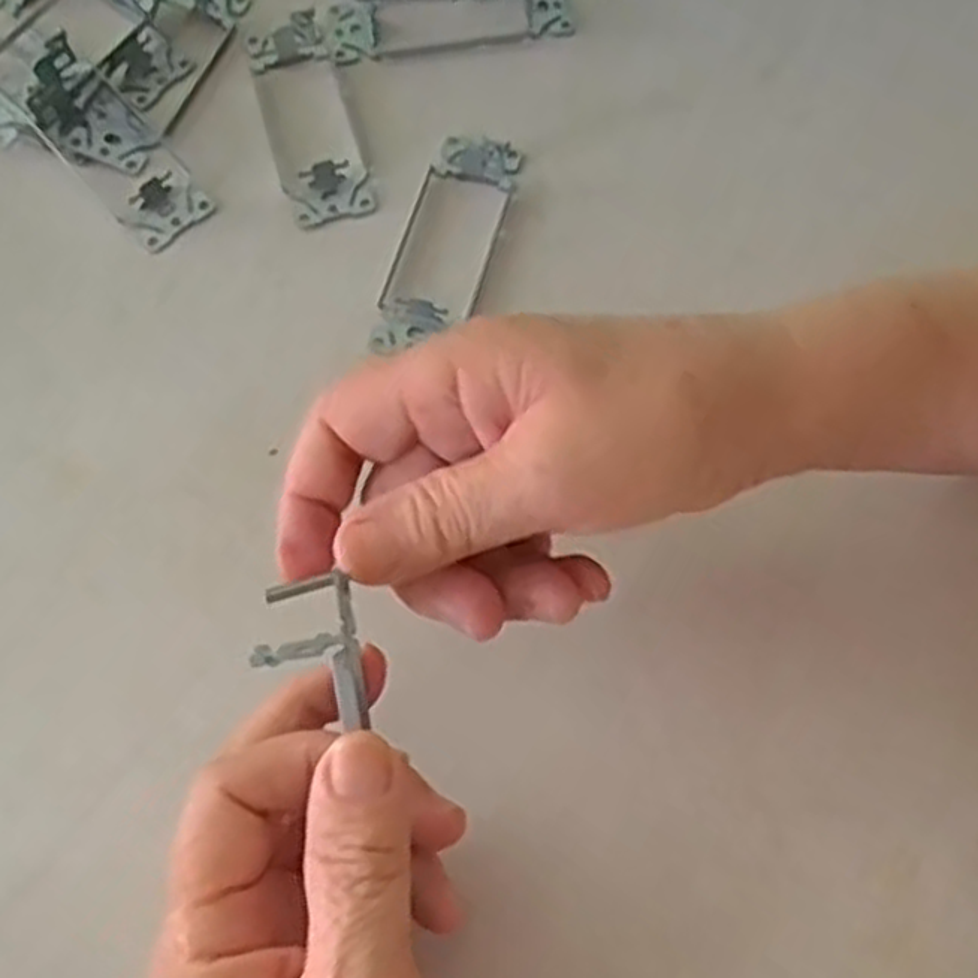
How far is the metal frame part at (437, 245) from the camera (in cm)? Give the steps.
Edge pixels: (480, 136), (409, 346)
Real size ≈ 8.8 cm
Size in pixels = √((480 - 409)² + (346 - 136)²) = 222 px
Focal length ≈ 1040 px
Depth = focal length × real size / size in pixels = 1040 × 8.8 / 222 = 41.2 cm
